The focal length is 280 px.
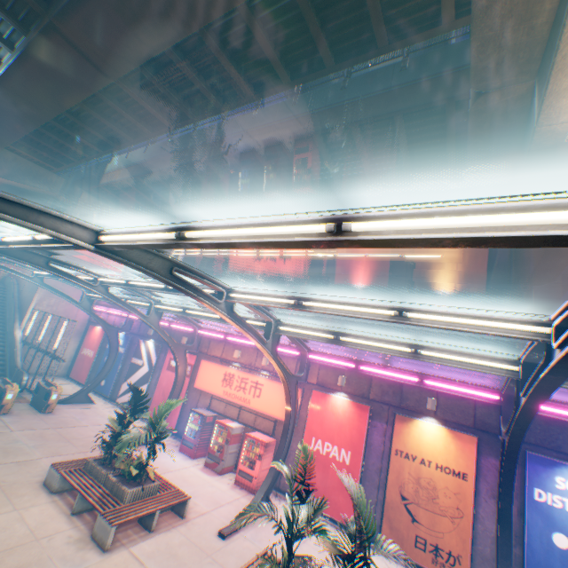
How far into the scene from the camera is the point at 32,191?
73.9ft

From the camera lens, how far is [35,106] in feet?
42.6

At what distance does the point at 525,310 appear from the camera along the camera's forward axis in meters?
17.7

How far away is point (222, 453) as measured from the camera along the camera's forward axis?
1308 centimetres

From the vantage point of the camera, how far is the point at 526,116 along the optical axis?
8.17m

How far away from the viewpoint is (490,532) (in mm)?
8812

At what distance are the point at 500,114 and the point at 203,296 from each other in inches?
396

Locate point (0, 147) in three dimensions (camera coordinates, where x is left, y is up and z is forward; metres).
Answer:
(17.50, 8.41, 17.53)

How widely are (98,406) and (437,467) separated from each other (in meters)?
19.2

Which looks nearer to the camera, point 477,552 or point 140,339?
point 477,552

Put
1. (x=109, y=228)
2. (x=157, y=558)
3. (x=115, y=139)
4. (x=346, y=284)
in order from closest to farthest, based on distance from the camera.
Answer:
(x=157, y=558) < (x=115, y=139) < (x=109, y=228) < (x=346, y=284)

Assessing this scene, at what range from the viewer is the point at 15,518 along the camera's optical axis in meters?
7.48

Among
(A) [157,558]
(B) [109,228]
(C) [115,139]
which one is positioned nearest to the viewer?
(A) [157,558]

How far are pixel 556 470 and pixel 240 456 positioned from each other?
36.2 ft

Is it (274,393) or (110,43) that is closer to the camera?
(110,43)

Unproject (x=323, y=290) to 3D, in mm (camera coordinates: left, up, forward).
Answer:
(-5271, -888, 37906)

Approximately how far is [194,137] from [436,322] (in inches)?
708

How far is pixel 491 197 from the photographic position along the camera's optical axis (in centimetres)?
1063

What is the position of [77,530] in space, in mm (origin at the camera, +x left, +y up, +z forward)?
(5520, -6589, 7598)

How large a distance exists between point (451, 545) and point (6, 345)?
27.4 metres

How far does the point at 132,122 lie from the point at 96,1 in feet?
23.5

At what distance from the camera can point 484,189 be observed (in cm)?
1040

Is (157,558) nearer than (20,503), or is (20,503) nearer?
(157,558)
